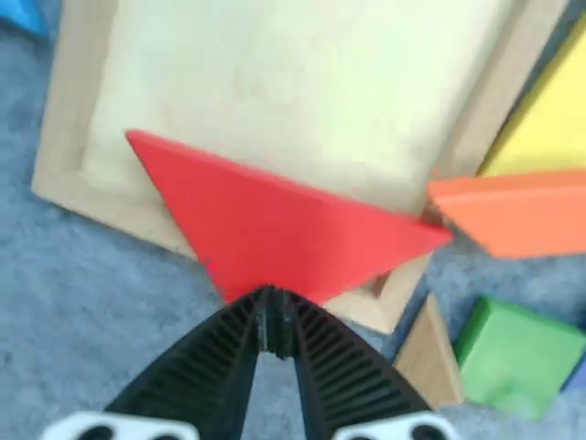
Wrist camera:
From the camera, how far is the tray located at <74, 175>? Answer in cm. The tray located at <74, 175> sits about 12.6 centimeters away.
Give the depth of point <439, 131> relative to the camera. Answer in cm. Approximately 12.3 centimeters.
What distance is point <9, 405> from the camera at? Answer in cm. Depth: 16.1 centimeters.
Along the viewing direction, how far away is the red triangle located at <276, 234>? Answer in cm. Maybe 12.2 centimeters.
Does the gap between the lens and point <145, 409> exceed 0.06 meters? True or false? true
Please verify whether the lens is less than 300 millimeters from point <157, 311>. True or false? true
